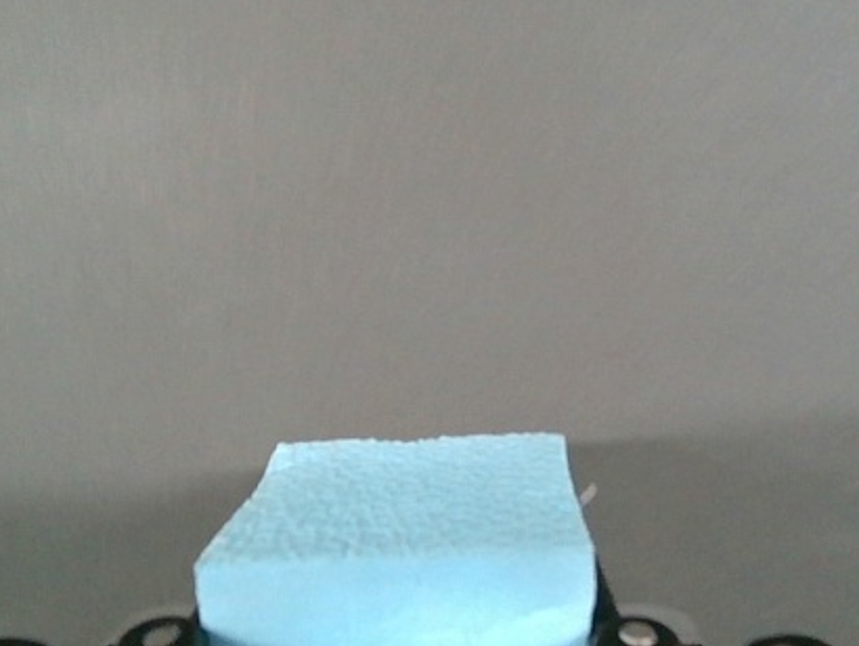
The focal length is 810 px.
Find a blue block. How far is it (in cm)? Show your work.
Position in the image: (397, 590)
Edges: (200, 611), (591, 611)
Span in the image = 591 − 200 = 391 px
True span ≈ 5.9 cm
Distance = focal length × true span / span in the image = 810 × 5.9 / 391 = 12.2 cm
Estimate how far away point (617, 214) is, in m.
0.232
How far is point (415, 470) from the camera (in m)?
0.170
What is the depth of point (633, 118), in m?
0.232
